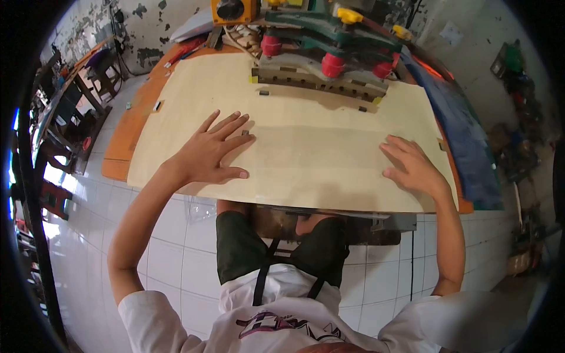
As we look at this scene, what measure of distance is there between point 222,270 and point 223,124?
1.429 feet

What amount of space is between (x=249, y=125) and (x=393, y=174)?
12.71 inches

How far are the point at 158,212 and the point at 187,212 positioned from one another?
97.4 centimetres

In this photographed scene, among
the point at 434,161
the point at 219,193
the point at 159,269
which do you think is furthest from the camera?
the point at 159,269

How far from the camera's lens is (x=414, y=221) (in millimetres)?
1065

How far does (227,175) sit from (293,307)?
302mm

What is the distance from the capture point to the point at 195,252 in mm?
1064

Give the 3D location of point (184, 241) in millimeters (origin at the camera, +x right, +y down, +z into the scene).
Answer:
(-720, 412, 1045)

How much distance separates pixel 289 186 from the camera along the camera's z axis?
334 millimetres

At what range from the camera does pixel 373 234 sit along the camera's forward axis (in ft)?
3.910

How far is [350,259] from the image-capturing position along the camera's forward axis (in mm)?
1153

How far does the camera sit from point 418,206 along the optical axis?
1.166 ft

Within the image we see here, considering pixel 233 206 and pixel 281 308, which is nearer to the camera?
pixel 281 308

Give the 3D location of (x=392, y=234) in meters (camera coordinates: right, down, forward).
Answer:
(0.797, 0.414, 1.216)

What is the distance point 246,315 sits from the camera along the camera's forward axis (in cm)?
28.2

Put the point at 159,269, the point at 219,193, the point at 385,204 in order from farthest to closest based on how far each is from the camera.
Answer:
1. the point at 159,269
2. the point at 385,204
3. the point at 219,193

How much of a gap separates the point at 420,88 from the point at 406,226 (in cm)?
92.9

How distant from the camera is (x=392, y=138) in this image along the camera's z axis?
1.185 feet

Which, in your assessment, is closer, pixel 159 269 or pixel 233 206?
pixel 233 206

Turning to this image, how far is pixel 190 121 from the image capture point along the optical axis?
0.379 metres

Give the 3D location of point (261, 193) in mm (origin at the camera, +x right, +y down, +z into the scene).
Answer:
(-52, 21, 325)

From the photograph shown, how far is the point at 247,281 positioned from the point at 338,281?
11.18 inches

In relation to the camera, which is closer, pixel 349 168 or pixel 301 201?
pixel 301 201
